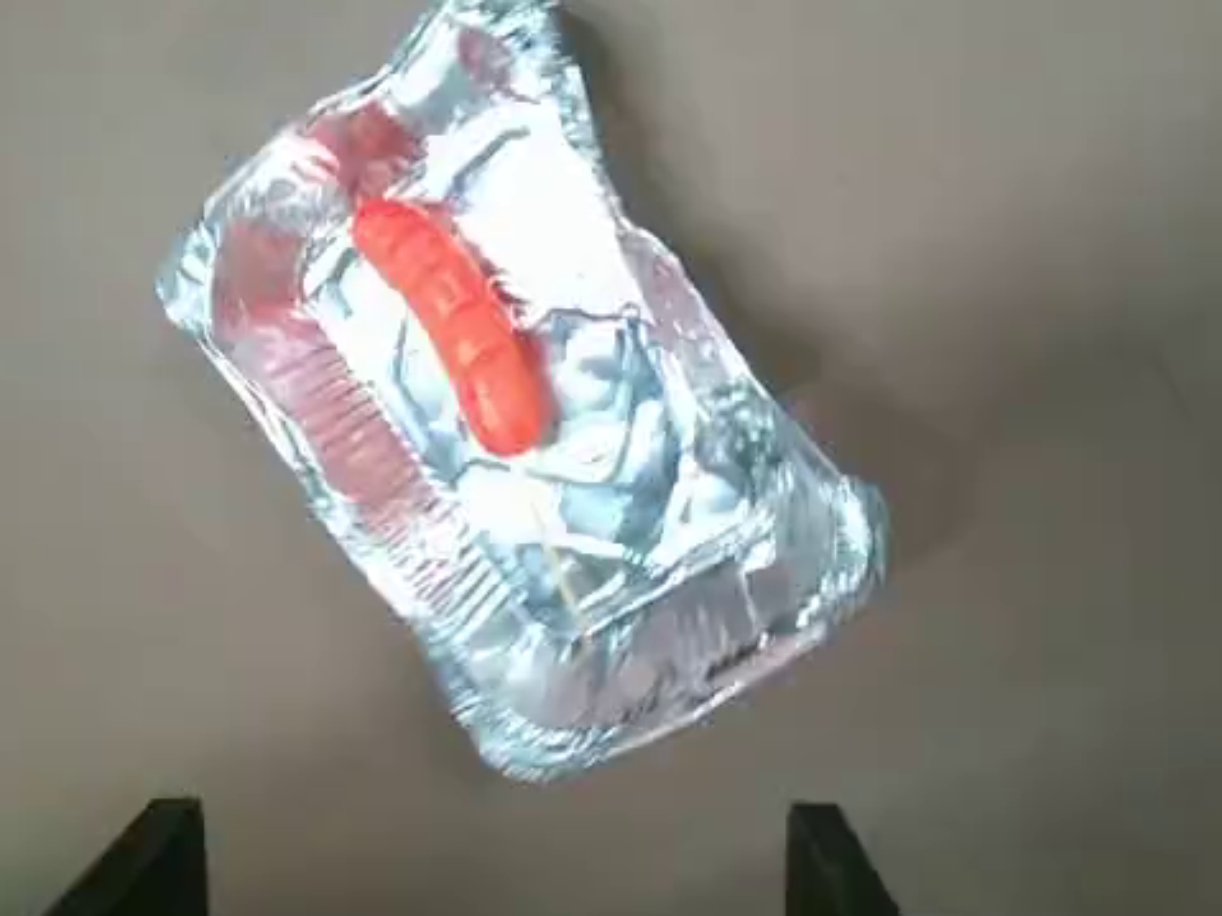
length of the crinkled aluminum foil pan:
22.7 centimeters
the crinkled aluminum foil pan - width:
14.5 centimeters
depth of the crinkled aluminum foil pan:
35.0 centimeters
